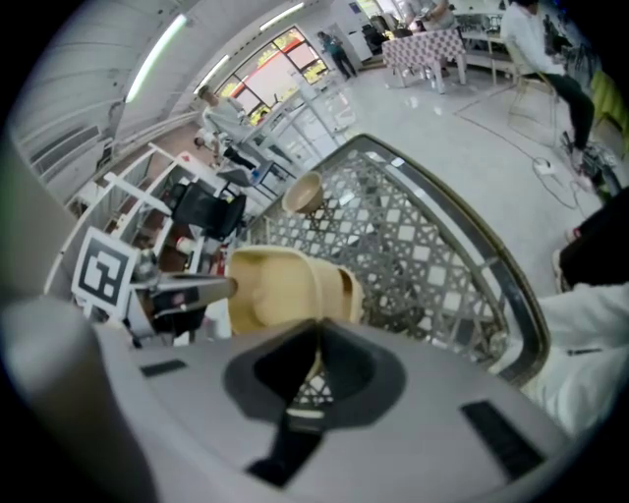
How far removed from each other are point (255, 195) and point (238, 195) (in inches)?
31.25

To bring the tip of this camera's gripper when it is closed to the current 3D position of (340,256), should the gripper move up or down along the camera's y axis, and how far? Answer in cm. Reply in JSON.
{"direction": "up", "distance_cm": 3.5}

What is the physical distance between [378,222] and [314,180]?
19.6cm

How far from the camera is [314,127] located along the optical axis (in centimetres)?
220.7

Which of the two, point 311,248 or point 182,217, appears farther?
point 182,217

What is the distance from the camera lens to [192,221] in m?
1.346

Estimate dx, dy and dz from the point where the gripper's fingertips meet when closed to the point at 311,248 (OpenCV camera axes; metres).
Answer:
(-0.010, -0.052, 0.229)

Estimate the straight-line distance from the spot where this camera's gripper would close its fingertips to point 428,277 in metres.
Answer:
0.181

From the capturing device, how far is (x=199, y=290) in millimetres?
138

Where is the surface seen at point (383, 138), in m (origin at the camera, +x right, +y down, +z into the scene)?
(0.651, -1.094, 1.199)

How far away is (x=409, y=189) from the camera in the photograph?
9.47 inches

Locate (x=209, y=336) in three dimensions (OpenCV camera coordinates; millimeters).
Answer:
(-1262, 1034, 1332)

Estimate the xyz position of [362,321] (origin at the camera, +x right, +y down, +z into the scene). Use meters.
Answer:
(0.070, 0.118, 0.215)

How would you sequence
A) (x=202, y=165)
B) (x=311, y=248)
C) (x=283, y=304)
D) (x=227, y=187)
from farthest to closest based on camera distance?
(x=202, y=165)
(x=227, y=187)
(x=311, y=248)
(x=283, y=304)

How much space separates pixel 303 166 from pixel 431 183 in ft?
5.416

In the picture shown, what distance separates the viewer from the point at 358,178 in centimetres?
32.7

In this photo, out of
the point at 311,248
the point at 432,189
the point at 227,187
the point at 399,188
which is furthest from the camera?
the point at 227,187

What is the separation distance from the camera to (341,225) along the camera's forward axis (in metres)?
0.308

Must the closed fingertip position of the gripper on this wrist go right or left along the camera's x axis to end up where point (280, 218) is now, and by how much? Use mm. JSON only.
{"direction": "left", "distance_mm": 112}

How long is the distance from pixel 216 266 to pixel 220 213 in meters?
0.644

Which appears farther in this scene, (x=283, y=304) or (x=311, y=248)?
(x=311, y=248)

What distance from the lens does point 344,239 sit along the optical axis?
0.291 meters

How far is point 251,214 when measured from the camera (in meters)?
2.048

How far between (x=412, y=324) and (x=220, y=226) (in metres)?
1.823

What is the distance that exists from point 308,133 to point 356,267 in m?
2.902

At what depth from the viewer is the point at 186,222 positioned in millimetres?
1308

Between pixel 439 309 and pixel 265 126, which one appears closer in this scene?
pixel 439 309
